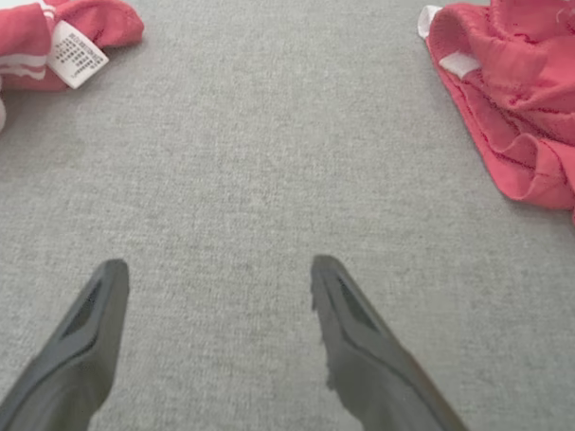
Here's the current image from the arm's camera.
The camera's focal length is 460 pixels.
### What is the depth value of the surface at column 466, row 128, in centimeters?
22.5 cm.

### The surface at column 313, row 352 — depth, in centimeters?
14.9 cm.

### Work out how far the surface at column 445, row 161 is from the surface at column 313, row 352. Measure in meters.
0.107 m.

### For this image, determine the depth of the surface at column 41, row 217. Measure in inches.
6.7 in.

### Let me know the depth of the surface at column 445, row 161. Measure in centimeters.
20.9 cm.

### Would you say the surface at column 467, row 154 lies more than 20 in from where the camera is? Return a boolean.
False

